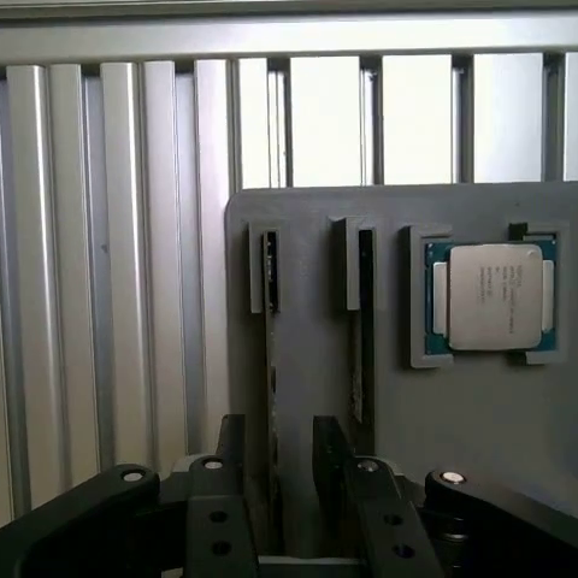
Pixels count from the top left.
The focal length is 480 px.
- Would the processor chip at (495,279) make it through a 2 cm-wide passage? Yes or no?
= no
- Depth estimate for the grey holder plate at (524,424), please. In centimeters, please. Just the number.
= 20.5
